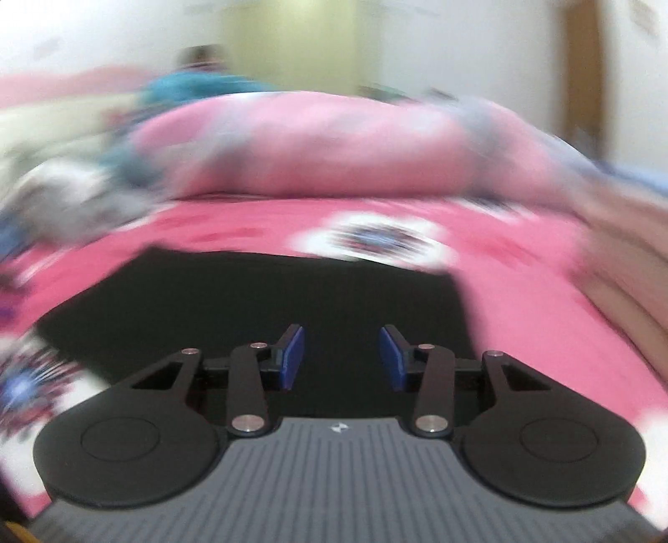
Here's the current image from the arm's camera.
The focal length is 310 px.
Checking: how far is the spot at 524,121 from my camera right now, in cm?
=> About 71.8cm from the camera.
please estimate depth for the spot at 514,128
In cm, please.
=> 68.6cm or so.
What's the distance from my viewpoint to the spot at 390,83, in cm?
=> It's 215.8cm away.
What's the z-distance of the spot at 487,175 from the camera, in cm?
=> 71.7cm.
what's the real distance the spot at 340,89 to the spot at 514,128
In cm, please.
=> About 159.2cm apart.
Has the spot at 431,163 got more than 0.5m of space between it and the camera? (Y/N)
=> Y
